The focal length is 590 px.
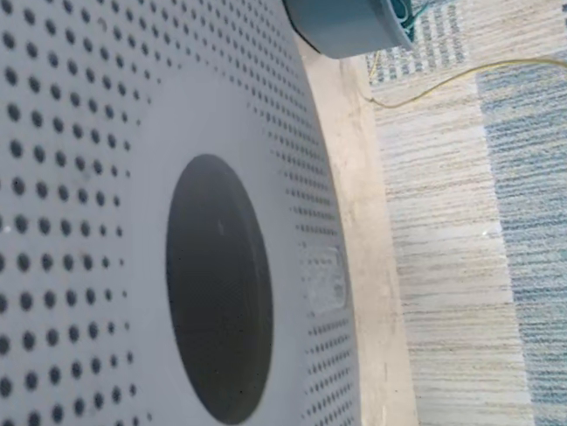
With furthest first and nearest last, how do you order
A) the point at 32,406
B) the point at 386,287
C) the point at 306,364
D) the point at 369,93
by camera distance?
1. the point at 369,93
2. the point at 386,287
3. the point at 306,364
4. the point at 32,406

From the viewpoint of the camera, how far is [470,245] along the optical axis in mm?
782

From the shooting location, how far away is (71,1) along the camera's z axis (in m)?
0.087

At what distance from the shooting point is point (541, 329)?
75.8cm

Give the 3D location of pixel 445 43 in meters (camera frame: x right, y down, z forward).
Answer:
(0.170, -0.185, 0.800)

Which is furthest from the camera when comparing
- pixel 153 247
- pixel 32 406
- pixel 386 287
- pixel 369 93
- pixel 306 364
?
pixel 369 93

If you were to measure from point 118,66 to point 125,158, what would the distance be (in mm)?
15

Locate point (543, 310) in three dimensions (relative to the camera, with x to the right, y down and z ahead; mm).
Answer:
(253, 98, 758)

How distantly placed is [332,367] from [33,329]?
0.135 meters

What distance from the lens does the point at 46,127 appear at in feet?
0.251

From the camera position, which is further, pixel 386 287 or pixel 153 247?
pixel 386 287

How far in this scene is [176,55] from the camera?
12.0cm

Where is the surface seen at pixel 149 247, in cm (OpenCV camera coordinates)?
(-2.3, 0.5, 10.0)

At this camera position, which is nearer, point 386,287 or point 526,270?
point 386,287

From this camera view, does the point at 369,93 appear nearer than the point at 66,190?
No

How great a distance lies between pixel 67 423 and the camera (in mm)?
72

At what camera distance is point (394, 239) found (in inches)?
31.67

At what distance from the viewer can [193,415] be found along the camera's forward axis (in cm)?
10.7

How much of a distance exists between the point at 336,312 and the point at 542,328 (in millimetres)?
609

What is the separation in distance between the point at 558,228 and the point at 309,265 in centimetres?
62.7

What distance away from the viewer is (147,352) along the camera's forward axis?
0.308ft

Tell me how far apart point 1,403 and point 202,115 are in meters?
0.080

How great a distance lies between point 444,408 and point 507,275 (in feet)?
0.519
